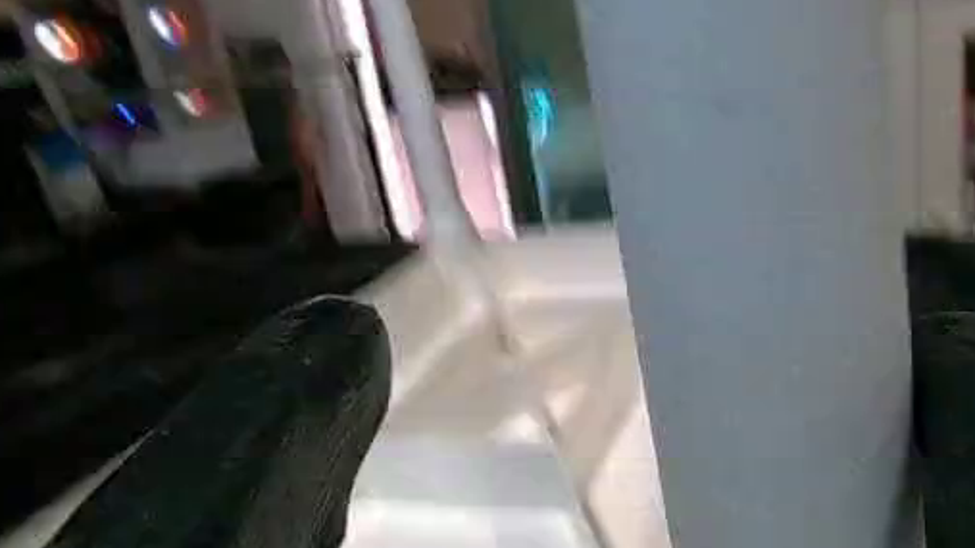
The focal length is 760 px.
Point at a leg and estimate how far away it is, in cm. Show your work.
Position in the image: (743, 237)
Edge pixels: (628, 281), (904, 259)
Size in pixels = sqrt((904 - 628)**2 + (281 - 259)**2) = 277 px
Actual size ~ 3.4 cm
Distance from the camera = focal length * actual size / size in pixels = 760 * 3.4 / 277 = 9.3 cm
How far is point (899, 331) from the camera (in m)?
0.09
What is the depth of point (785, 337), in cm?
8.8
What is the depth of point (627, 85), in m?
0.09
